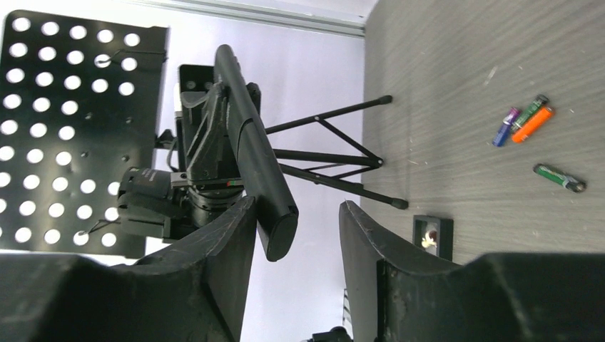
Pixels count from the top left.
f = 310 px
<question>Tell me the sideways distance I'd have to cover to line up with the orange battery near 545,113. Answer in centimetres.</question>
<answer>Probably 22.3 centimetres right.</answer>
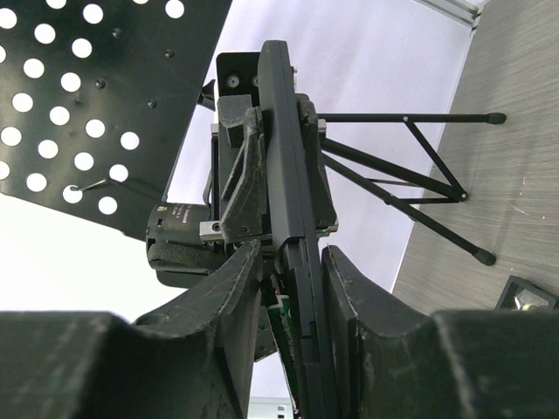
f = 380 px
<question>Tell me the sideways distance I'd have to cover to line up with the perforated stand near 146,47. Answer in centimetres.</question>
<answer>Probably 18.3 centimetres left.</answer>
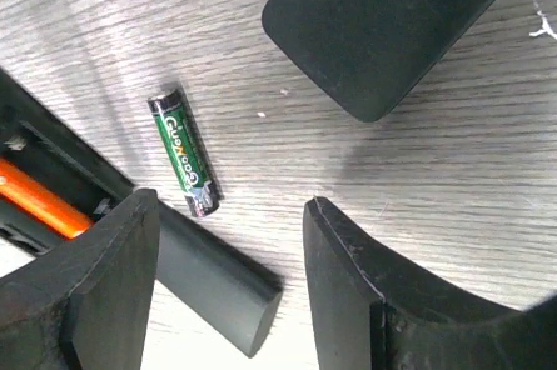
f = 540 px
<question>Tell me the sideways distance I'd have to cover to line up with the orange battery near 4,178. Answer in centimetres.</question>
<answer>Probably 6.4 centimetres left.</answer>
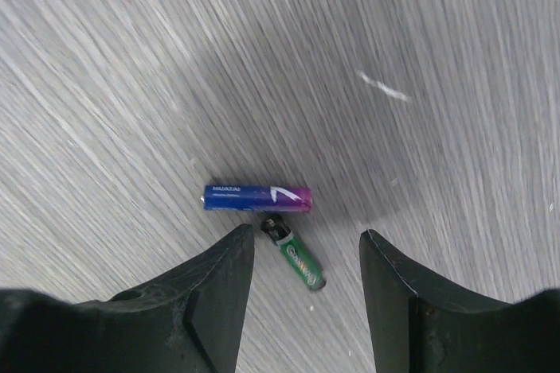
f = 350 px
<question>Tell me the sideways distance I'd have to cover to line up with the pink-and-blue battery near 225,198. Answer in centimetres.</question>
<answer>Probably 3.1 centimetres left.</answer>
